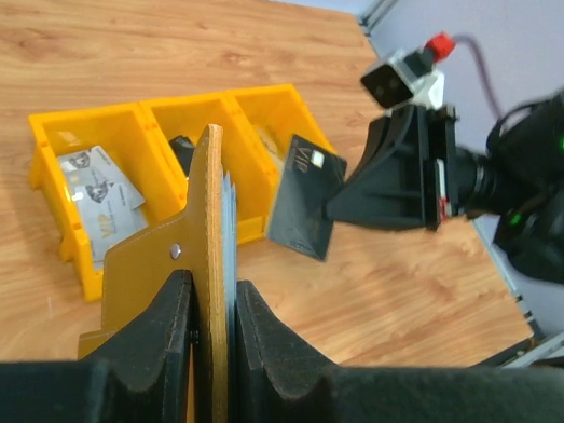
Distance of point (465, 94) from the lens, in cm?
approx. 95.0 cm
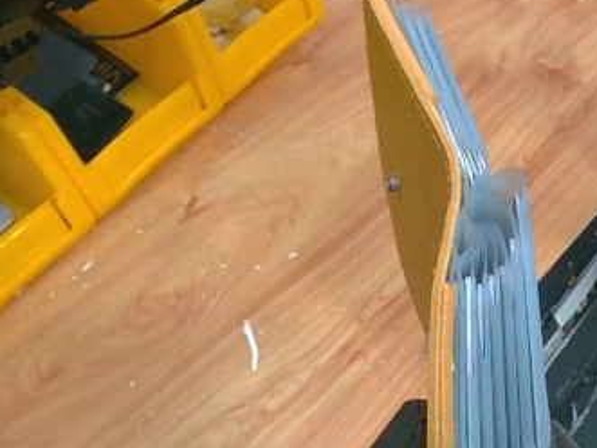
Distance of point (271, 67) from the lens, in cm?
approx. 61.8 cm
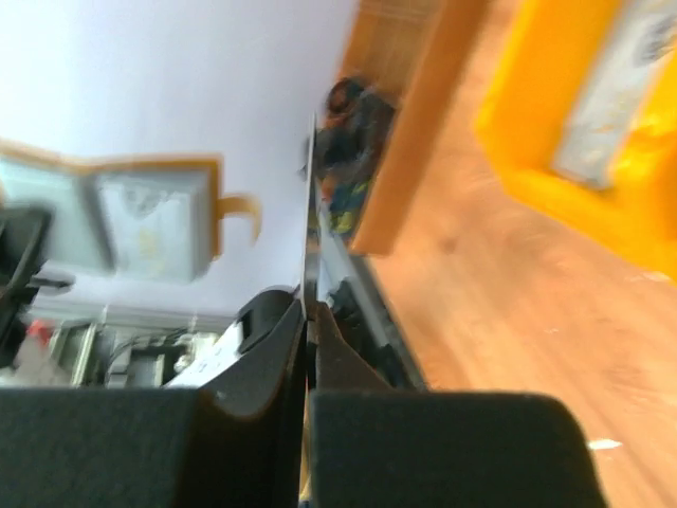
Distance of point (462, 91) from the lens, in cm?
approx. 43.9 cm
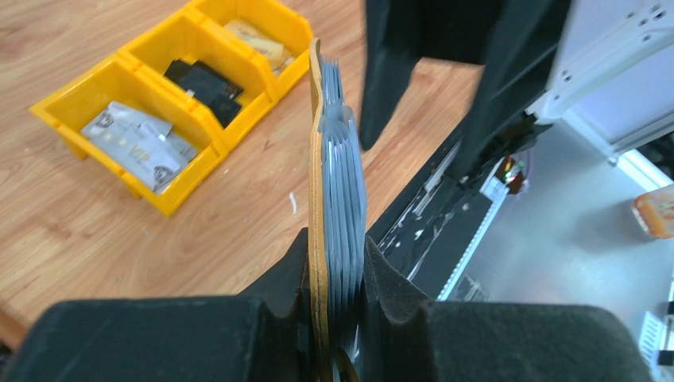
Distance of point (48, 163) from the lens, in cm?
approx. 43.1 cm
